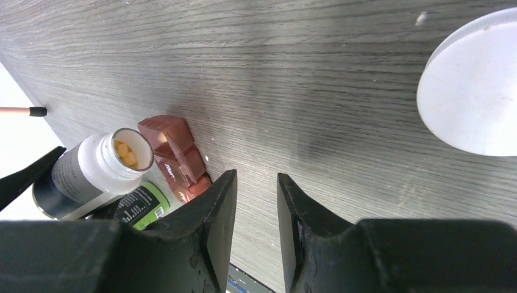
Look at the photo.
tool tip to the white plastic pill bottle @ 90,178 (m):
0.113
